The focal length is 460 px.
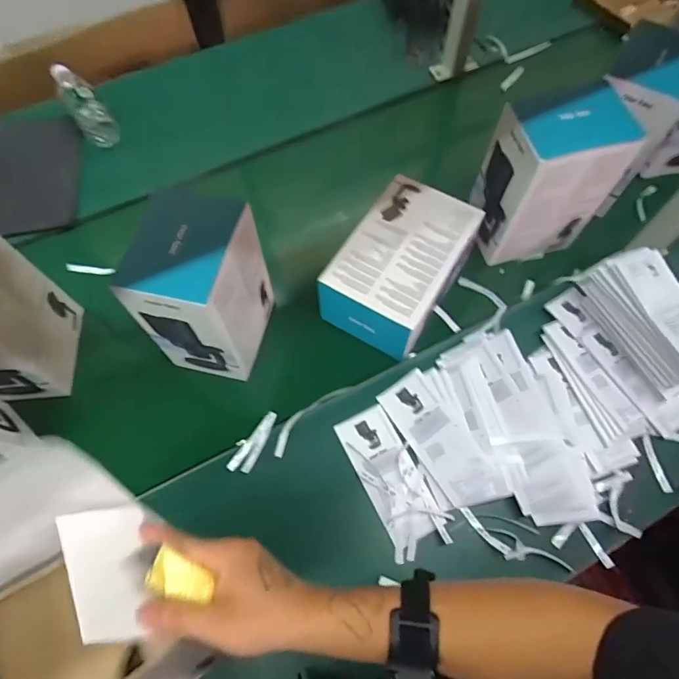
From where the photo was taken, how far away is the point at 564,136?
622 mm

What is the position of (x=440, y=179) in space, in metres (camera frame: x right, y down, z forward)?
(0.261, -0.414, 1.181)

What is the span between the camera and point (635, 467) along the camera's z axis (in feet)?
2.054

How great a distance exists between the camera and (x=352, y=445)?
64.1cm

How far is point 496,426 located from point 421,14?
0.911 metres

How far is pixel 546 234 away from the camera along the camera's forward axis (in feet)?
2.341

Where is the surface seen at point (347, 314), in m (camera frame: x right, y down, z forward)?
(0.012, -0.037, 0.668)

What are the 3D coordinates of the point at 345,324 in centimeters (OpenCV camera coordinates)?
(0.8, -2.3, 69.0)

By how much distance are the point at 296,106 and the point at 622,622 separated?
3.734 ft

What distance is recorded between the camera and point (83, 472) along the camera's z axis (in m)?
0.357

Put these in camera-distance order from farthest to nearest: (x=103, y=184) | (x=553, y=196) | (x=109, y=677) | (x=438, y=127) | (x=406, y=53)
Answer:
(x=438, y=127), (x=406, y=53), (x=103, y=184), (x=553, y=196), (x=109, y=677)

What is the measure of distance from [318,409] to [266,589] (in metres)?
0.332

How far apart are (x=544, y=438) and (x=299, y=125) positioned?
2.965 ft

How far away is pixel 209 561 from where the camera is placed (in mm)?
356

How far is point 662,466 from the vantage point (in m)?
0.624

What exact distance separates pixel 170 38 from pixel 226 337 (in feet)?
2.848

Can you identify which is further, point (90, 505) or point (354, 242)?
point (354, 242)

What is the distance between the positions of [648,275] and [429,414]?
371mm

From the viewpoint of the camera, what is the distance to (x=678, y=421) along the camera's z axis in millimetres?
638

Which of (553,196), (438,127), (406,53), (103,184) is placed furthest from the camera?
(438,127)

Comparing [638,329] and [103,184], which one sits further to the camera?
[103,184]

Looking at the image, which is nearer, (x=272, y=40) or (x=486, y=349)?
(x=486, y=349)

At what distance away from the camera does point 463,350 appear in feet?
2.225
